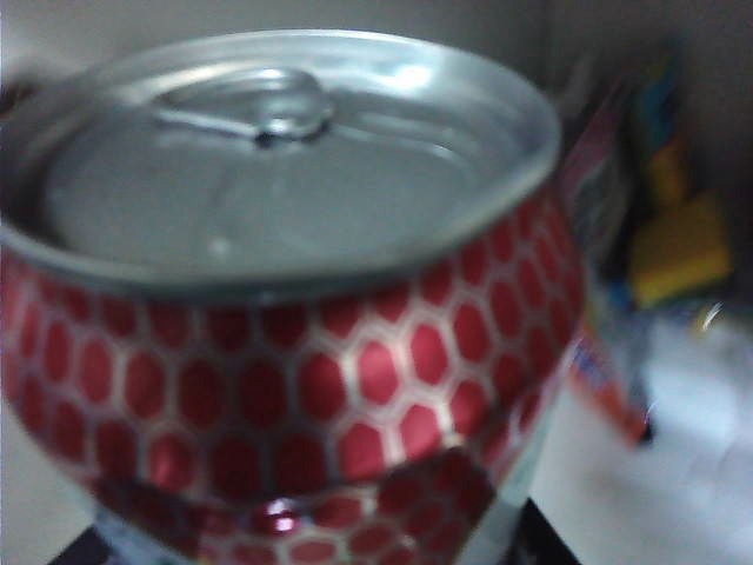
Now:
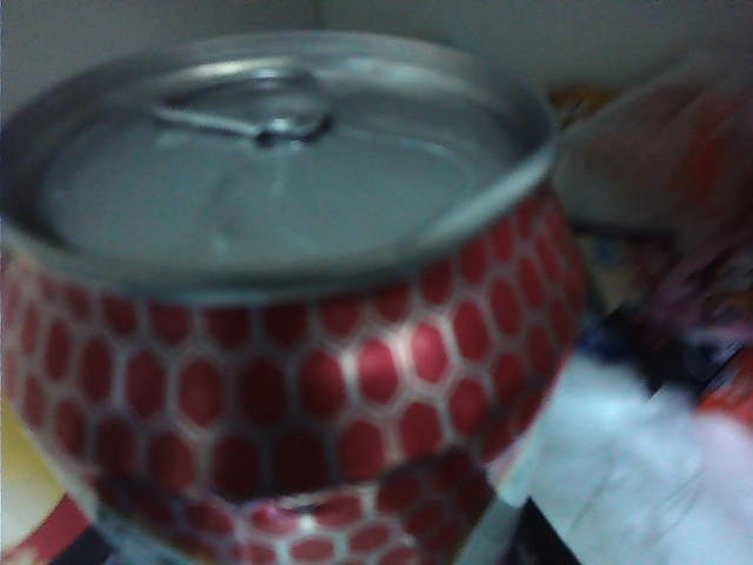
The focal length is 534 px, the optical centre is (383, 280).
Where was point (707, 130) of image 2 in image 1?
out of view
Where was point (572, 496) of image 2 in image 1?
out of view
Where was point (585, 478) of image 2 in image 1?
out of view
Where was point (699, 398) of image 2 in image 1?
out of view
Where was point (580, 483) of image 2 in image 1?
out of view
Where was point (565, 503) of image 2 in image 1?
out of view
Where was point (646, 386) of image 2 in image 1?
out of view
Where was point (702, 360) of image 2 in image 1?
out of view
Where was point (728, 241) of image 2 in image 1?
out of view
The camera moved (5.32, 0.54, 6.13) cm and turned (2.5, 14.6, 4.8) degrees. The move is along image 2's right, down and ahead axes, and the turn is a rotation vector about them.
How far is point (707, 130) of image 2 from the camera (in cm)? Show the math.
Match in image 1: out of view, so can't triangulate
Depth ≈ 42.5 cm
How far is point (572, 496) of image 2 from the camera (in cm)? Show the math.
Match in image 1: out of view, so can't triangulate
Depth ≈ 29.5 cm
